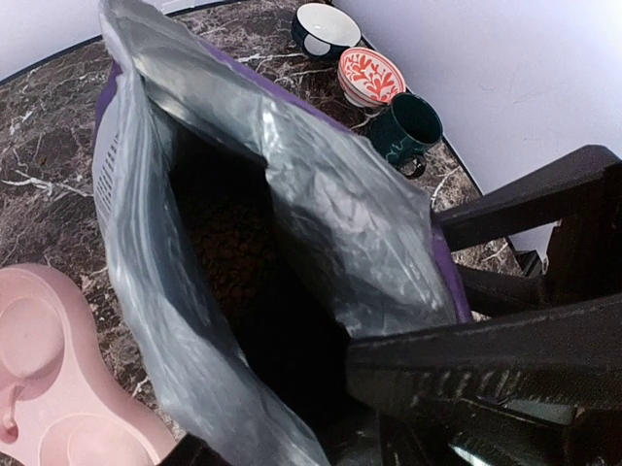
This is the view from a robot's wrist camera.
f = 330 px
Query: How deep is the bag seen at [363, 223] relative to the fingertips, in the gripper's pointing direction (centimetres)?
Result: 1.4
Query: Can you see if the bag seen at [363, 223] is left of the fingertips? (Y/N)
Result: N
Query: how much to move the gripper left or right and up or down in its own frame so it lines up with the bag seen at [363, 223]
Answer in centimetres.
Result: right: 1.3 / up: 5.6
